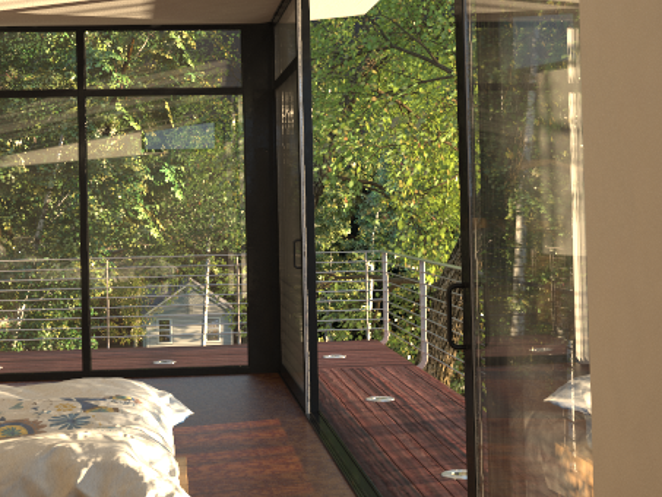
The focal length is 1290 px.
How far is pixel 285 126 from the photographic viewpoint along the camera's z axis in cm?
820

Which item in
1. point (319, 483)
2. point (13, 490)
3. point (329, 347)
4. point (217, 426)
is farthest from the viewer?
point (329, 347)

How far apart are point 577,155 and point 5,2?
466 centimetres

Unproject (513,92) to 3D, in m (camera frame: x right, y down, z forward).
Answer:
(0.39, -0.34, 2.79)

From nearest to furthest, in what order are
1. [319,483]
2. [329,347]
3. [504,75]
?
[504,75]
[319,483]
[329,347]

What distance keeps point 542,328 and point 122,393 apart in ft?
6.65

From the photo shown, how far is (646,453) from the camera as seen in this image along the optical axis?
1999 millimetres

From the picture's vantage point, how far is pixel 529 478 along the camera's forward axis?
2779 millimetres

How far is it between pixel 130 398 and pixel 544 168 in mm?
2054

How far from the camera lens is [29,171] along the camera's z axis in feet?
29.4

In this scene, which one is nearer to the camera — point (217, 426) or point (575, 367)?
point (575, 367)

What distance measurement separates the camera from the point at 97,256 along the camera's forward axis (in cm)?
905

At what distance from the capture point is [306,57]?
7367 millimetres

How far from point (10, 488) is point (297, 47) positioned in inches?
178

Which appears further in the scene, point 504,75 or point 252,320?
point 252,320

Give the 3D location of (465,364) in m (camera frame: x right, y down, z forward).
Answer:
(0.34, 0.29, 3.32)

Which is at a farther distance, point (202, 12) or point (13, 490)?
point (202, 12)

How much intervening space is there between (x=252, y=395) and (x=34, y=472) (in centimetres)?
501

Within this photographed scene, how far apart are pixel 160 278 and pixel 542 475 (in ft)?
21.8

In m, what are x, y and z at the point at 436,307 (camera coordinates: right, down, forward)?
(0.99, 0.56, 12.35)

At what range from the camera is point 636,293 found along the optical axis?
6.60 feet

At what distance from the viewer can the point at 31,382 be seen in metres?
8.97

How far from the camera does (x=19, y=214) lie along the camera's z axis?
898cm
